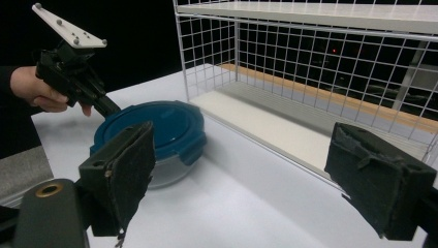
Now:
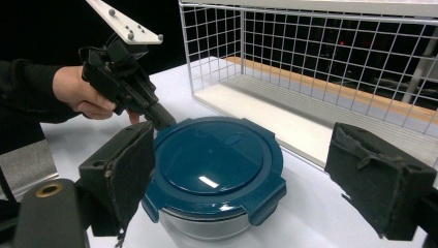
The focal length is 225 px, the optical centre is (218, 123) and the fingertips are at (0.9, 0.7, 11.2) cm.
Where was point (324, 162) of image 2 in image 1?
[317, 165]
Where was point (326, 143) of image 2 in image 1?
[318, 146]
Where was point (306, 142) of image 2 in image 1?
[297, 146]
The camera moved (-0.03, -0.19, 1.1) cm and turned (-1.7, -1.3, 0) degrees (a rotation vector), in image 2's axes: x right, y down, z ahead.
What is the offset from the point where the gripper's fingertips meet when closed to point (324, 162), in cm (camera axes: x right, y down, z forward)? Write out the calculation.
Same point in image 1: (317, 165)
Lens distortion: small
Without the rotation = (317, 165) rotated by (1.7, 1.3, 0) degrees = (323, 159)
Shift in y = 159 − 162 = -3 px, too small to triangulate
Estimated depth ≈ 29.1 cm
Right of the camera = (x − centre x) × depth ÷ focal length = (324 − 218) × 29.1 ÷ 225 = 13.7 cm
Down from the camera = (y − centre y) × depth ÷ focal length = (162 − 123) × 29.1 ÷ 225 = 5.0 cm
Offset = (right, down, depth) − fingertips = (13.7, 5.0, 29.1) − (0.9, 0.7, 11.2) = (12.8, 4.3, 17.9) cm
Is that point where the fingertips would close? no
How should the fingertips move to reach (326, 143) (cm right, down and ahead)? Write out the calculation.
Same point in image 1: (318, 146)
Lens distortion: small
Without the rotation = (318, 146) rotated by (1.7, 1.3, 0) degrees = (324, 139)
Shift in y = 139 − 143 = -4 px, too small to triangulate
Estimated depth ≈ 32.6 cm
Right of the camera ≈ 15.8 cm
Down from the camera ≈ 2.8 cm
Offset = (right, down, depth) − fingertips = (15.8, 2.8, 32.6) − (0.9, 0.7, 11.2) = (14.9, 2.1, 21.4) cm
Is that point where the fingertips would close? no
